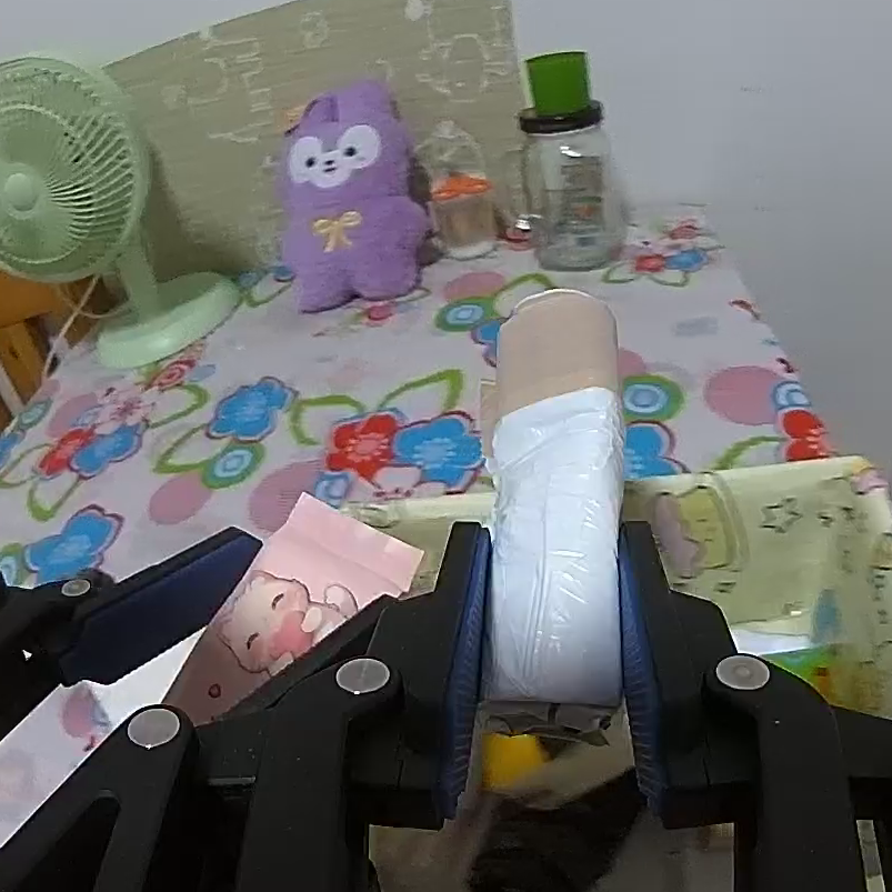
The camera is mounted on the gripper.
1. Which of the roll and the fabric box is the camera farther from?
I'd go with the fabric box.
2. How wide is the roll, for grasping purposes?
About 1 in.
